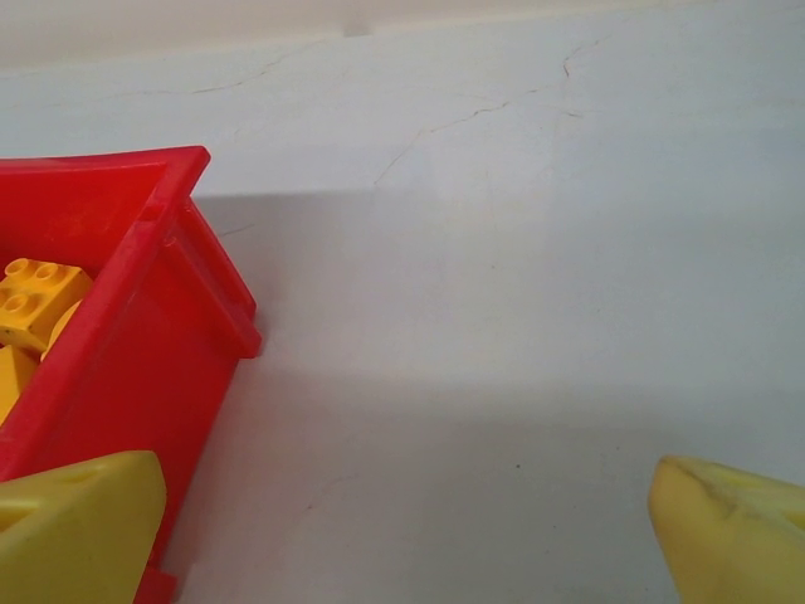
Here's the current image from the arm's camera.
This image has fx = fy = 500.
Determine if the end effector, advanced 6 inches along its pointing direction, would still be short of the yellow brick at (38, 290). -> No
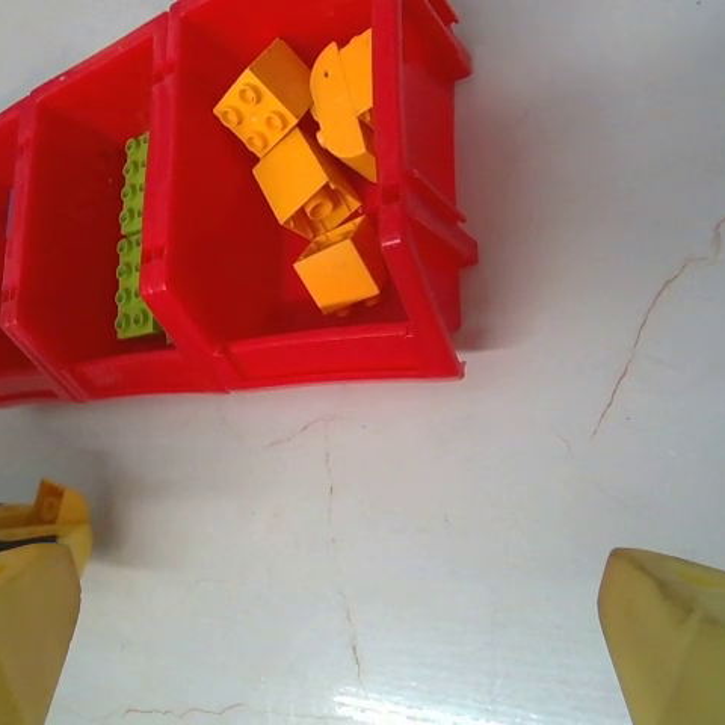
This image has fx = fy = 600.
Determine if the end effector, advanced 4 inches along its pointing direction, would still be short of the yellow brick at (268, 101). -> Yes
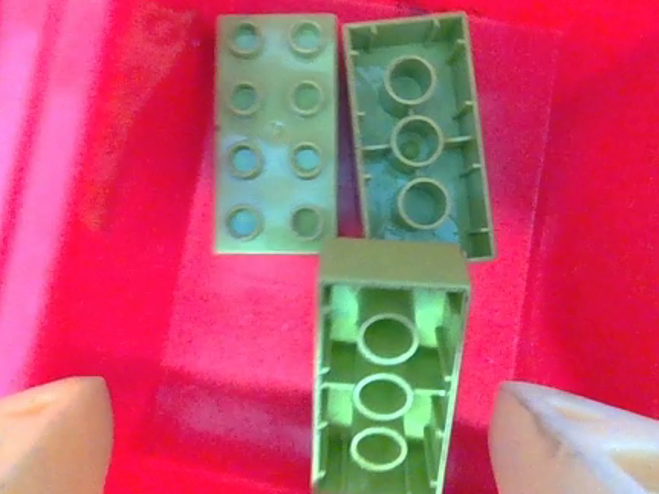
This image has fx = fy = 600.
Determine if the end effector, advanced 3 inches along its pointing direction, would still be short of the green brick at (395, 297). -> No
